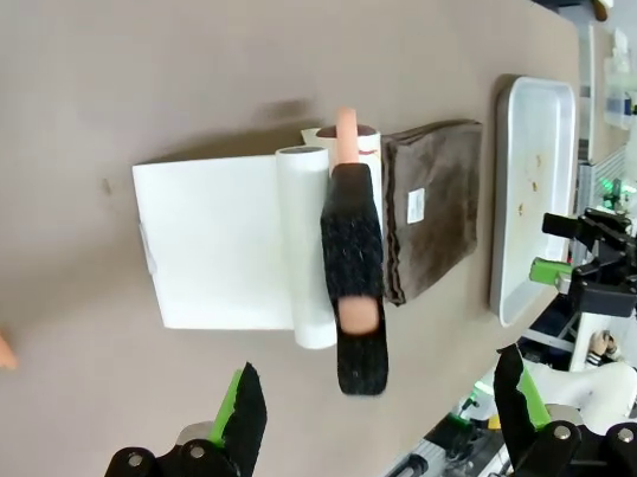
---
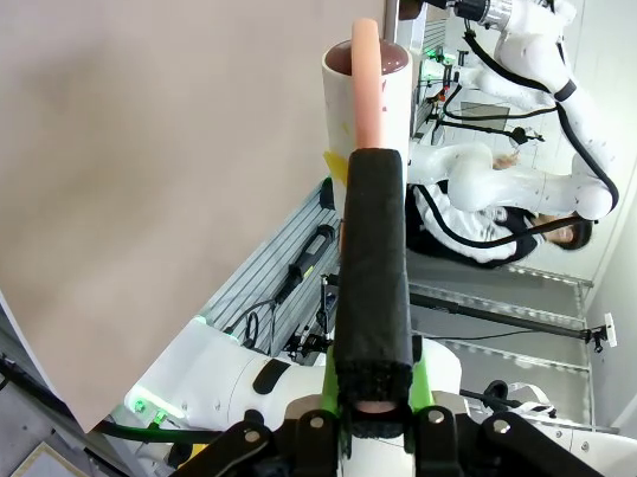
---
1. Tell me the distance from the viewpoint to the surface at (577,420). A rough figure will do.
About 274 cm.
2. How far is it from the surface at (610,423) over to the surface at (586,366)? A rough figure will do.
About 64 cm.
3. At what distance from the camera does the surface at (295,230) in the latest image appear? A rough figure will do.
About 94 cm.
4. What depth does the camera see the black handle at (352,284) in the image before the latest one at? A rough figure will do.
About 15 cm.
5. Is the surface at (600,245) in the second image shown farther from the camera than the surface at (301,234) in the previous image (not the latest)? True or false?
True.
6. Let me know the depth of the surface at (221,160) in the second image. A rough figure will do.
About 38 cm.
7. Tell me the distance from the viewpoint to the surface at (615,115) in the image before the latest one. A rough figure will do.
About 151 cm.
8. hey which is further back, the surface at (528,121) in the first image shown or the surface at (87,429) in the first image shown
The surface at (528,121) in the first image shown.
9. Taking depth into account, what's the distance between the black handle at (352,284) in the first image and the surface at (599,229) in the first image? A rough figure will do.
About 35 cm.
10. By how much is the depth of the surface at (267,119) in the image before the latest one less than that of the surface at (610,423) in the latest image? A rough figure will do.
228 cm.
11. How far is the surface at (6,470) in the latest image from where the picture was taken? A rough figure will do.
About 91 cm.
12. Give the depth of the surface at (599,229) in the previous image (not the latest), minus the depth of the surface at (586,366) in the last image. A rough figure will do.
-273 cm.
